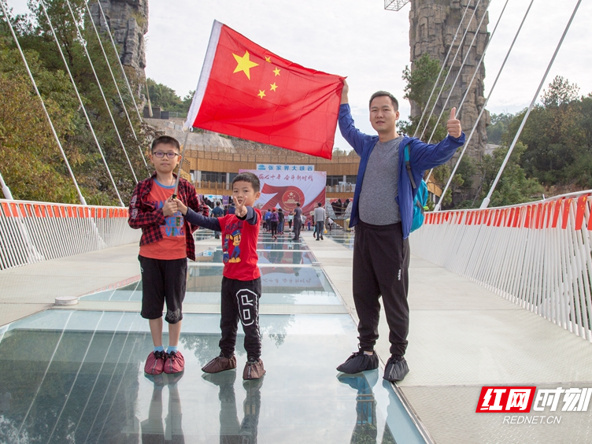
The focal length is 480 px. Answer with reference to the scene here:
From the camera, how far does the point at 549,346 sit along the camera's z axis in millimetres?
3479

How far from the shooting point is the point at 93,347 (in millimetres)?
3324

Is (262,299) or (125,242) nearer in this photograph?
(262,299)

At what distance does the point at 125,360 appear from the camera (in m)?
3.07

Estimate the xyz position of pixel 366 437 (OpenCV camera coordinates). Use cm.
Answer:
(31, 93, 207)

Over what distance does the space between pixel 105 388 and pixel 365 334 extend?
60.4 inches

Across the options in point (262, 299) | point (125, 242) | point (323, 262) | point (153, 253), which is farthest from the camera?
point (125, 242)

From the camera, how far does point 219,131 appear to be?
342 centimetres

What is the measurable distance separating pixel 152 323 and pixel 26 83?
1372 centimetres

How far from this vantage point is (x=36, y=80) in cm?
1617

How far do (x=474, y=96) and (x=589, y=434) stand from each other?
167ft

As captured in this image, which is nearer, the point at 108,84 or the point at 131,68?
the point at 108,84

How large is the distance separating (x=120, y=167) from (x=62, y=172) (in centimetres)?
323

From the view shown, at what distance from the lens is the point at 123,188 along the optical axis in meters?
20.4

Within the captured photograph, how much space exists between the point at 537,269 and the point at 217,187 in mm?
38714

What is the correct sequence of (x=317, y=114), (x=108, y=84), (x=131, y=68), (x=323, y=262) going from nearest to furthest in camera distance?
1. (x=317, y=114)
2. (x=323, y=262)
3. (x=108, y=84)
4. (x=131, y=68)

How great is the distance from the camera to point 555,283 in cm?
430

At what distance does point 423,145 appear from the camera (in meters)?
2.87

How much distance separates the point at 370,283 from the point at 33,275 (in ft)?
18.3

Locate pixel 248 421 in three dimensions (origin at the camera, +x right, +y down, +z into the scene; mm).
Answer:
(-222, 929, 2228)

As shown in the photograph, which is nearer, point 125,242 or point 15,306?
point 15,306

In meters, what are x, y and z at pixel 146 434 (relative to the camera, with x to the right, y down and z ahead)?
(-0.64, 0.92, 2.07)

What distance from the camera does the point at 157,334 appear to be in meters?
2.96
